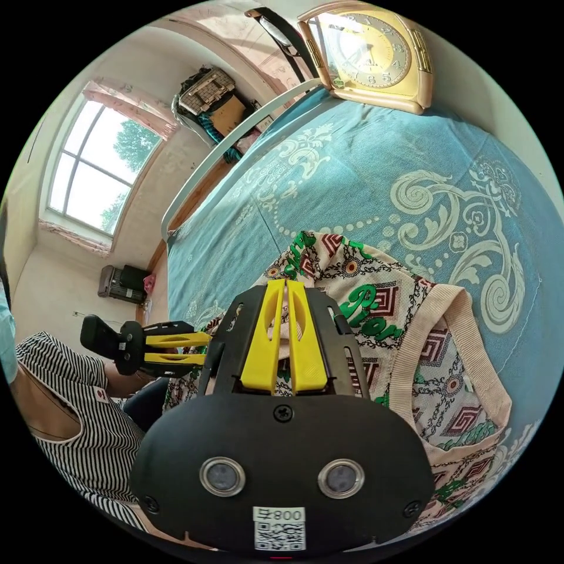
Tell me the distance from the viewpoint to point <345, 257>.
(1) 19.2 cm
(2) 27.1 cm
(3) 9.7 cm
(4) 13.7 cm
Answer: (1) 19.2 cm
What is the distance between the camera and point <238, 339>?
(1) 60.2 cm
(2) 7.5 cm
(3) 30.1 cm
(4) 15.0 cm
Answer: (2) 7.5 cm
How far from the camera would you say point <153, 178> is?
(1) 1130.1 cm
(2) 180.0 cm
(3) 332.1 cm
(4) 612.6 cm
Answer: (2) 180.0 cm
